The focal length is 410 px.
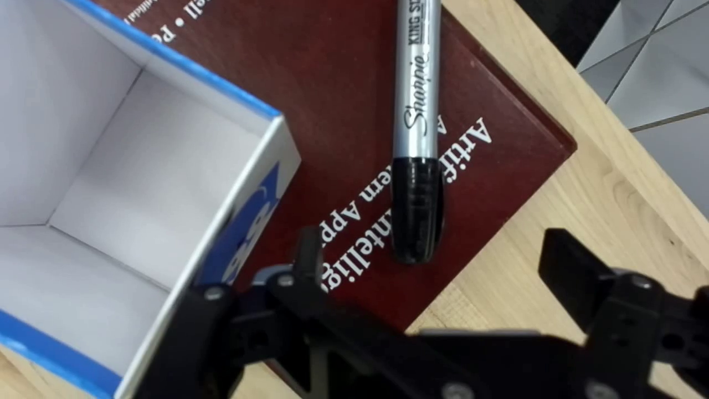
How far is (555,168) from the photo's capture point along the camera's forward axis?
0.697ft

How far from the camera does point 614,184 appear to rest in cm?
25.6

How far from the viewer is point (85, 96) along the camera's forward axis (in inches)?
6.71

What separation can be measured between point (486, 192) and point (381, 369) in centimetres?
15.2

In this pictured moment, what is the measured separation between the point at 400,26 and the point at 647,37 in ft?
3.218

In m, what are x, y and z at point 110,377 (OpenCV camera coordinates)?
(-0.068, 0.049, 0.112)

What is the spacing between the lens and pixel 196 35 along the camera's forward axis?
0.202m

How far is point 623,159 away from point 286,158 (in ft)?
0.722

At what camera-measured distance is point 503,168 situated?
21.1 centimetres

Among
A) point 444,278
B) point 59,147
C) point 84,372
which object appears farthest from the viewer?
point 444,278

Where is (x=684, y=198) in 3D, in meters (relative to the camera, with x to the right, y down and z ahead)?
(0.209, -0.001, 0.260)

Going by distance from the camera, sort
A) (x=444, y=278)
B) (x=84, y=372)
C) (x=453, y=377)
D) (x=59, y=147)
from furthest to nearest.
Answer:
1. (x=444, y=278)
2. (x=59, y=147)
3. (x=84, y=372)
4. (x=453, y=377)

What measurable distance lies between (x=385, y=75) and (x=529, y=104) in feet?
0.252

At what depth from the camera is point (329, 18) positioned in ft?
0.677

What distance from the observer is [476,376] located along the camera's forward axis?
3.08 inches

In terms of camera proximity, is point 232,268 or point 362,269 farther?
point 362,269

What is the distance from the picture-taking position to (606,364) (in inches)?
3.00

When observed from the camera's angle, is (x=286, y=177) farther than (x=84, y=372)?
Yes

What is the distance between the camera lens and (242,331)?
0.111 metres

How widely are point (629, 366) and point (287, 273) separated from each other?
0.084 m

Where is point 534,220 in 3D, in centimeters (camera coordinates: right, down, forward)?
(11.0, 1.2, 25.1)

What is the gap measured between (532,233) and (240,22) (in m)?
0.205
